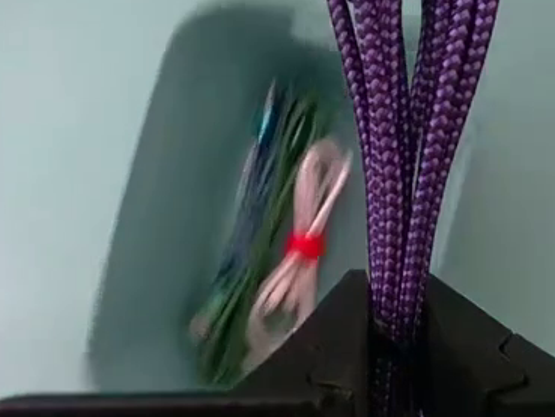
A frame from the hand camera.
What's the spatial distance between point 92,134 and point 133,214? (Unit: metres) 0.128 metres
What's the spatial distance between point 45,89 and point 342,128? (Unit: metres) 0.214 metres
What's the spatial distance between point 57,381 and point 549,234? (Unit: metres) 0.321 metres
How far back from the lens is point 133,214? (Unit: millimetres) 242 millimetres
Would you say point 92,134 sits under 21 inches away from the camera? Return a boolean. true
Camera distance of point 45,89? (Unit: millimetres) 360 millimetres
